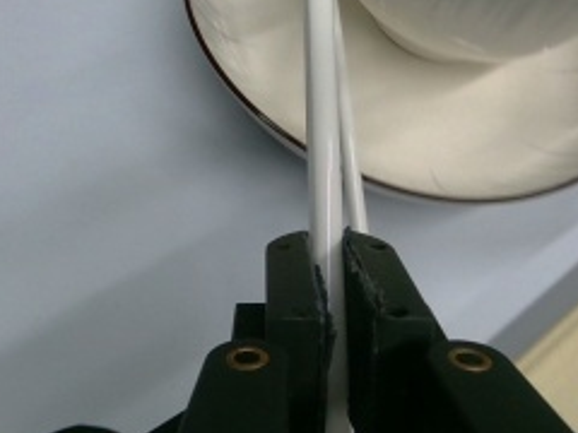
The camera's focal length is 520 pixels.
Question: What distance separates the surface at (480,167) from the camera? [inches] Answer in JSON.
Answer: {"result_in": 7.7}

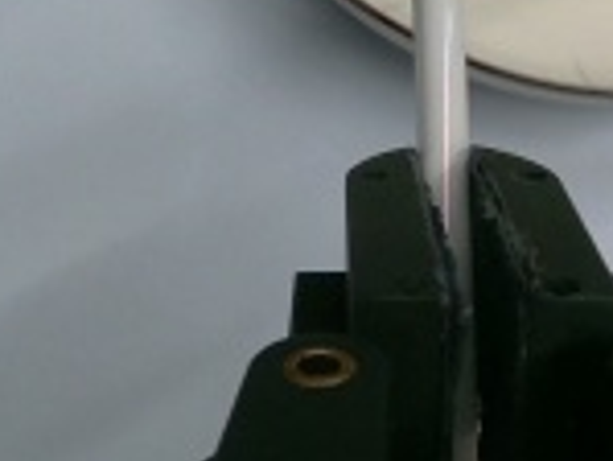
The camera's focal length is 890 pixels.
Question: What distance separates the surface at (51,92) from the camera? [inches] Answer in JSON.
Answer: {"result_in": 8.3}

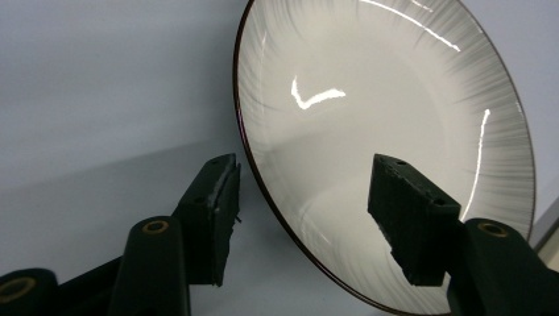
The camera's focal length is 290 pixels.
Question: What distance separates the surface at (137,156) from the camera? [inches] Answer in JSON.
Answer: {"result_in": 4.4}

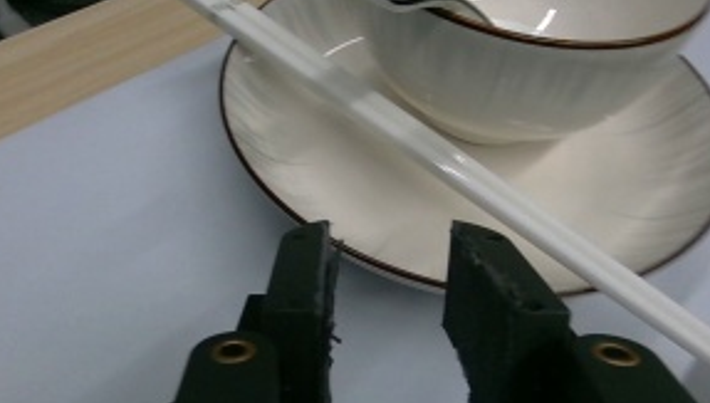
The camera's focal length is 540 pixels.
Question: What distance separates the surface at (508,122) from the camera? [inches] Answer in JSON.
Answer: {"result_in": 6.7}

